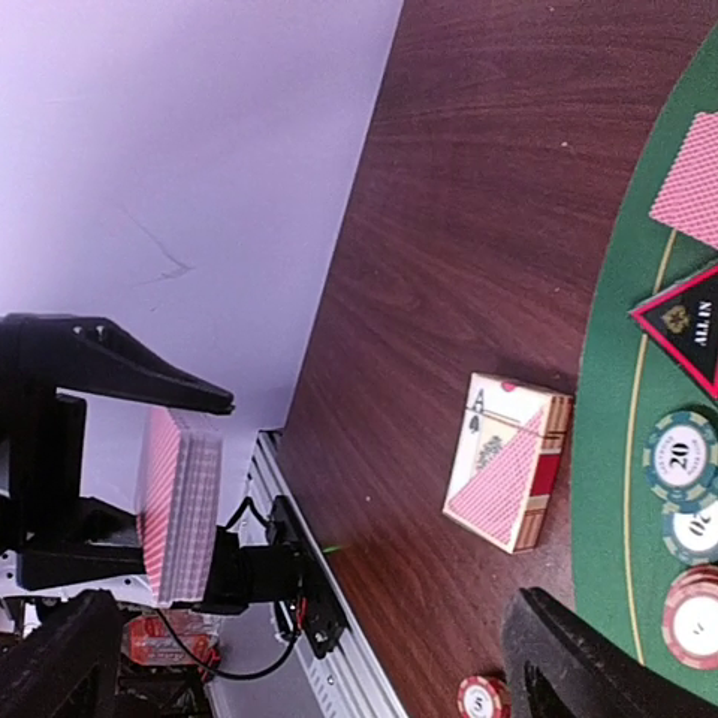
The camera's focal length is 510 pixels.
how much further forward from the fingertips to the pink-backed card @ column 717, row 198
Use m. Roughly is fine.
around 0.12 m
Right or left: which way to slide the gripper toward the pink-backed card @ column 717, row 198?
right
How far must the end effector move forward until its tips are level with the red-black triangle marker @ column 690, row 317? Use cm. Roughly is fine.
around 11 cm
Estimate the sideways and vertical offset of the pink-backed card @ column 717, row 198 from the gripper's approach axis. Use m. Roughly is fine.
0.18 m right, then 0.08 m up
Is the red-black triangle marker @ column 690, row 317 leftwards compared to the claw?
no
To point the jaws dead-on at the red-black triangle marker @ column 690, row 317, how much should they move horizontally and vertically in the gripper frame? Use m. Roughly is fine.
0.17 m right, then 0.03 m up
